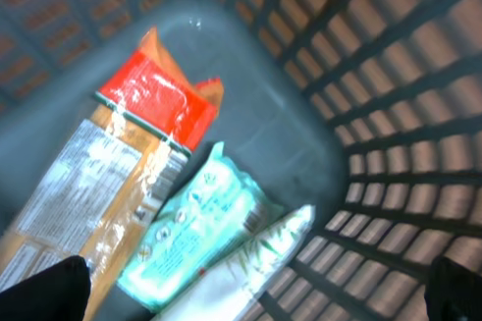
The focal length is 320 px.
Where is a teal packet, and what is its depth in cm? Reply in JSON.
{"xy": [219, 210], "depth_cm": 24.2}
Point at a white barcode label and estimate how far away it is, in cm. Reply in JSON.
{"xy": [158, 191], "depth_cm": 22.9}
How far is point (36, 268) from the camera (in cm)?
19.9
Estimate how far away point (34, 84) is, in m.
0.22
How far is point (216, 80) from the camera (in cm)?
27.0
